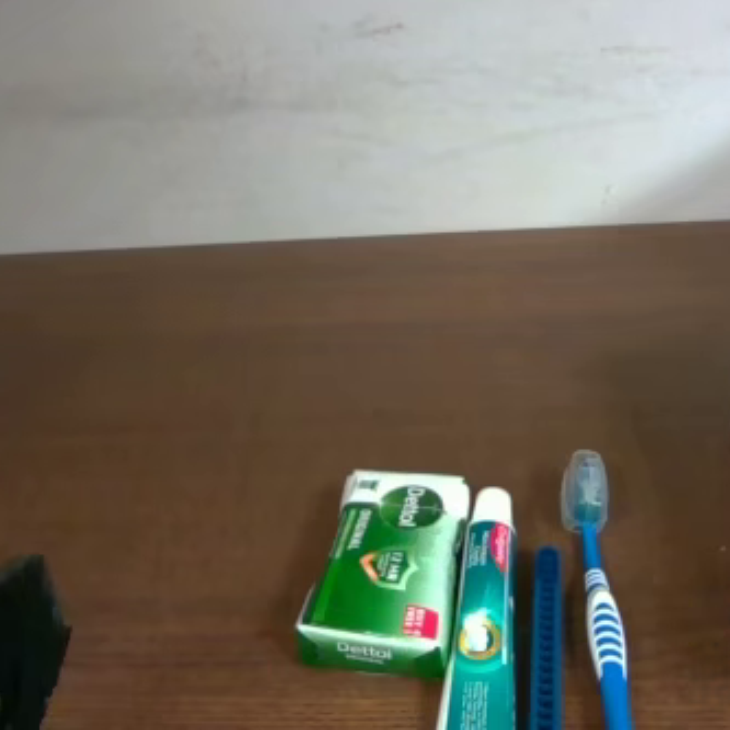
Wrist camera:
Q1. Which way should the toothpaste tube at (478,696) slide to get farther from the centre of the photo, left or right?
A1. Right.

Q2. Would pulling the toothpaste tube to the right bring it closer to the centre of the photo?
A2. No.

